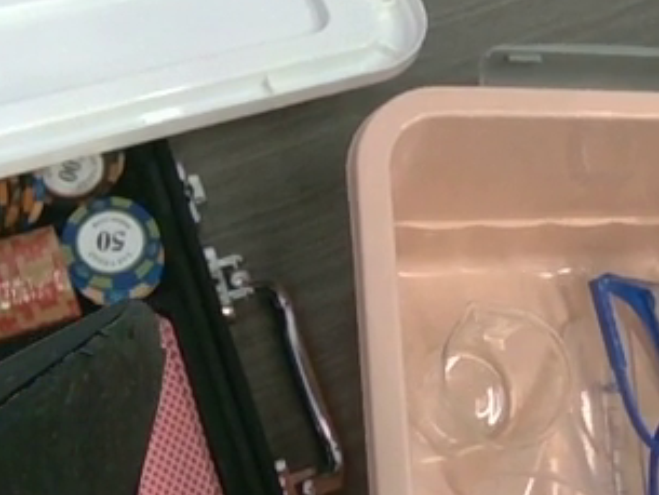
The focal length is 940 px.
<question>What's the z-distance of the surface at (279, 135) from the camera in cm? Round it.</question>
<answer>47 centimeters</answer>
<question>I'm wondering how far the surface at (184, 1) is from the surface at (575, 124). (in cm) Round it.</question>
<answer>20 centimeters</answer>
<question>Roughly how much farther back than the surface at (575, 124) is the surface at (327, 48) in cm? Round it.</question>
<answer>9 centimeters</answer>
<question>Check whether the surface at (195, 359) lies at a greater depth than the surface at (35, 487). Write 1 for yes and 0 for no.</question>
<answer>1</answer>
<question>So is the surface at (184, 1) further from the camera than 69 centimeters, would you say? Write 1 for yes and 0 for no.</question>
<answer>0</answer>
